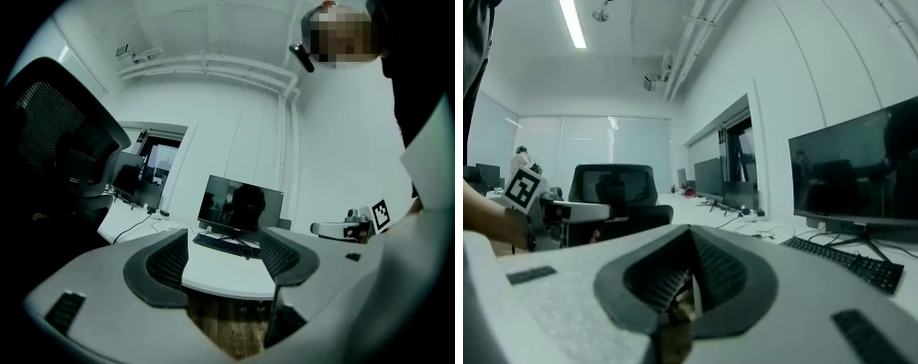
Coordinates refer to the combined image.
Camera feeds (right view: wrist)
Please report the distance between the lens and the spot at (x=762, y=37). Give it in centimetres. 79.9 centimetres
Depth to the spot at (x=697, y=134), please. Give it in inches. 91.1 inches
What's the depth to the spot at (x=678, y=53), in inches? 62.4 inches
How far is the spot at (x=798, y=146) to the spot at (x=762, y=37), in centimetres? 102.3 centimetres
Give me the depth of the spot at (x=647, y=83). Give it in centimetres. 257.8 centimetres
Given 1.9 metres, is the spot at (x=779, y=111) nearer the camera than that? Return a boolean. True
